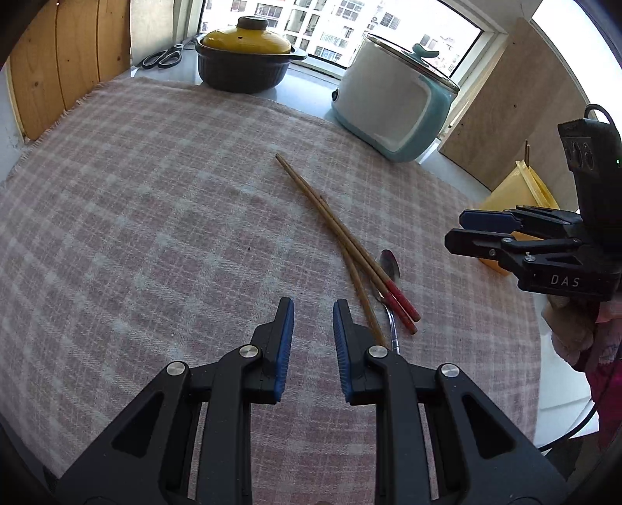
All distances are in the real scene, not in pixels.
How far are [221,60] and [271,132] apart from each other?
0.14 meters

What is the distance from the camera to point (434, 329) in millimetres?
211

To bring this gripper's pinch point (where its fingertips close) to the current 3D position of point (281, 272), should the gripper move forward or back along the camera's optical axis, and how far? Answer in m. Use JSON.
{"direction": "forward", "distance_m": 0.060}

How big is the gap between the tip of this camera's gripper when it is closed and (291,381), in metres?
0.07

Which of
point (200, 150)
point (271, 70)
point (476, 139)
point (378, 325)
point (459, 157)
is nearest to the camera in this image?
point (378, 325)

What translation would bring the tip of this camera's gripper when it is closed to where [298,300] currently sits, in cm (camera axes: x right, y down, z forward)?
(-1.0, 0.8, 5.4)

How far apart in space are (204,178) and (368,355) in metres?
0.21

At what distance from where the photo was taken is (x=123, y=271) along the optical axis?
0.14m

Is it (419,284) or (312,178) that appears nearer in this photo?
(419,284)

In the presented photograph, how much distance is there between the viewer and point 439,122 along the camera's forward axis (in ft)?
0.76

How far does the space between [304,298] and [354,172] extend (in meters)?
0.17

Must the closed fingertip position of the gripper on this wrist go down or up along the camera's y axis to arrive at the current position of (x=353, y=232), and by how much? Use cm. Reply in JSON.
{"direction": "up", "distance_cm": 4.8}

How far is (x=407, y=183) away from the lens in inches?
12.35

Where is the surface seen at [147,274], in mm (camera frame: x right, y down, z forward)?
(-126, 23, 152)

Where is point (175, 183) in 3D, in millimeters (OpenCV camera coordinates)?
(-130, -59, 197)

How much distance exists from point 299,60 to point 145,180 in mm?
279

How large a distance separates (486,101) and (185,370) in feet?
1.88

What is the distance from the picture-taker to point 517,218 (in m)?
0.15

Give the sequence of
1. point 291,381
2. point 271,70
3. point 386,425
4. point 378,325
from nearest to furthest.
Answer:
point 386,425, point 291,381, point 378,325, point 271,70

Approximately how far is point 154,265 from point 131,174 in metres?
0.11

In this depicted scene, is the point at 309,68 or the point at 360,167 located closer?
the point at 360,167

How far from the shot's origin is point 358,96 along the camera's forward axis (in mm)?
285

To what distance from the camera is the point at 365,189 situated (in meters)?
0.27

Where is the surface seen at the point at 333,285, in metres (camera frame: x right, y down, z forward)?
(0.019, 0.034, 0.201)

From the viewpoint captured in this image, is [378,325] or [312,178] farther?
[312,178]

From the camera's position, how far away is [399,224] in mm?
265

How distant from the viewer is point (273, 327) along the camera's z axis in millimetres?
93
